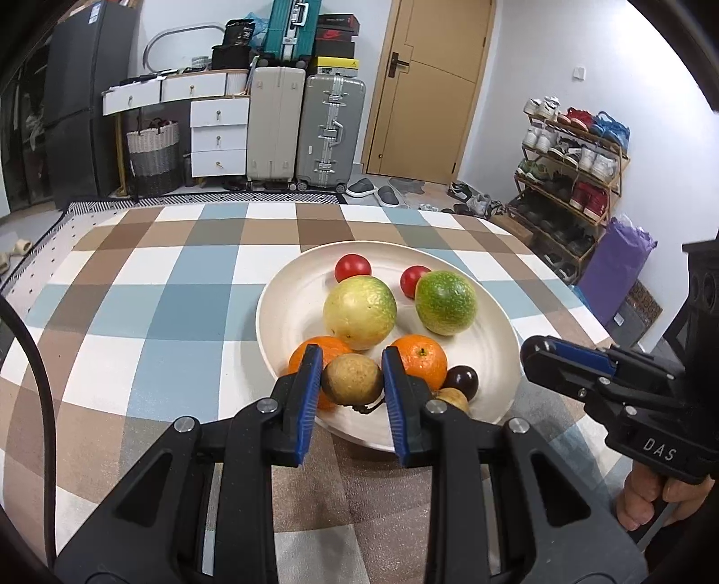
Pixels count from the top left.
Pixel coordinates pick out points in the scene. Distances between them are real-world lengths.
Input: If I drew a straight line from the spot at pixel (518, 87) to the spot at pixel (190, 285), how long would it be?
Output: about 2749 mm
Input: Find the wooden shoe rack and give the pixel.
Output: (576, 174)
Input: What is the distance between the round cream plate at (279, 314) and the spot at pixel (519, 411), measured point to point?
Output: about 199 mm
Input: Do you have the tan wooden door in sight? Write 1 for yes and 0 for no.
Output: 1
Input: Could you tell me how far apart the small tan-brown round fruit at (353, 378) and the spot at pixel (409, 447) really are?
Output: about 44 mm
